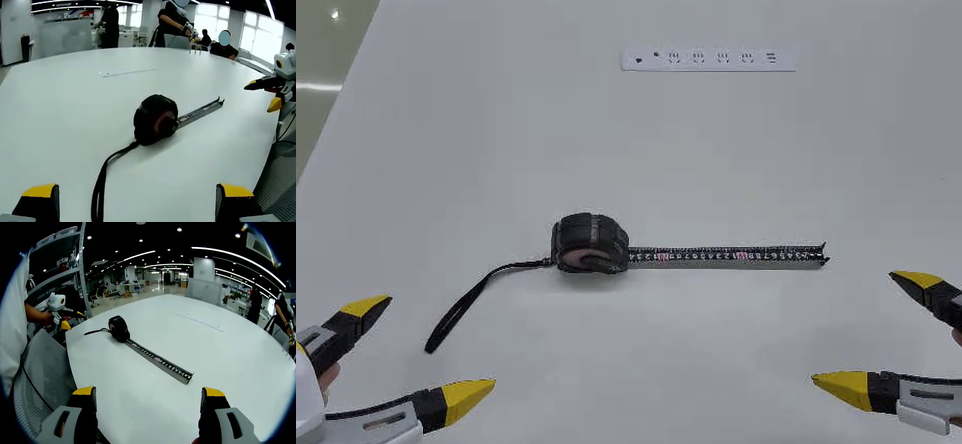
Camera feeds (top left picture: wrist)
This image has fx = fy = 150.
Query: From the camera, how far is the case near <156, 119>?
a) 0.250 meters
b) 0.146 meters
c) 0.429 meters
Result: a
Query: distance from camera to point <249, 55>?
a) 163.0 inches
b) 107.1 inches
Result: a
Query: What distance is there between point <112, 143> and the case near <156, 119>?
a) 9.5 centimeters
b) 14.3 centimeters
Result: a
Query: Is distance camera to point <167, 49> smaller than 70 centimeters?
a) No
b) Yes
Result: a
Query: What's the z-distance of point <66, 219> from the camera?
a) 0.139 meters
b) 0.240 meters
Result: a
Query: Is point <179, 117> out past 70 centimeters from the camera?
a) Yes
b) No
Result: b
